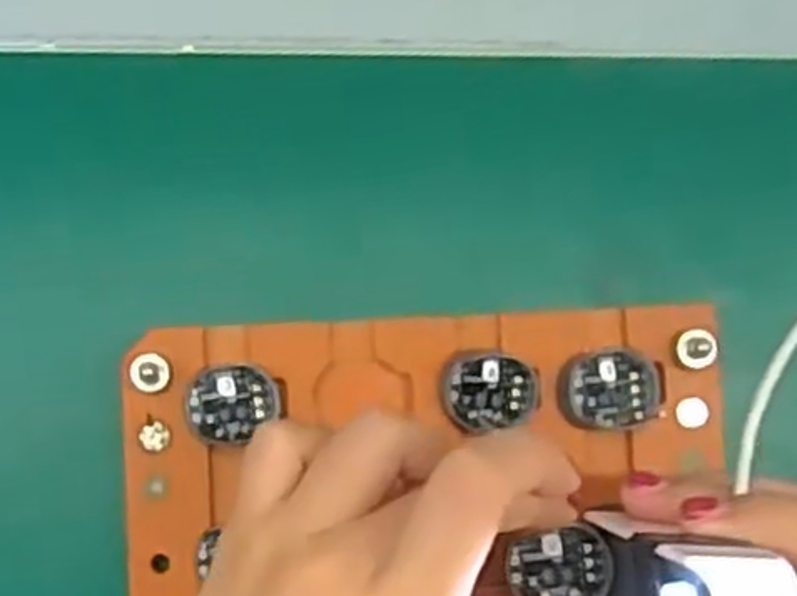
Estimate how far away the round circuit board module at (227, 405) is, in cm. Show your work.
Edges: (185, 405), (282, 405)
Real size ≈ 3.1 cm
Apparent size = 282 - 185 = 97 px
Focal length ≈ 1110 px
Depth = focal length · real size / apparent size = 1110 · 3.1 / 97 = 35.5 cm
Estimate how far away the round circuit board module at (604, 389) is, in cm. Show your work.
Edges: (558, 389), (663, 390)
Real size ≈ 3.3 cm
Apparent size = √((663 - 558)² + (390 - 389)²) = 105 px
Depth = focal length · real size / apparent size = 1110 · 3.3 / 105 = 34.9 cm
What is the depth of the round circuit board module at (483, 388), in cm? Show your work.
Edges: (439, 392), (539, 392)
Real size ≈ 3.1 cm
Apparent size = 539 - 439 = 100 px
Depth = focal length · real size / apparent size = 1110 · 3.1 / 100 = 34.4 cm
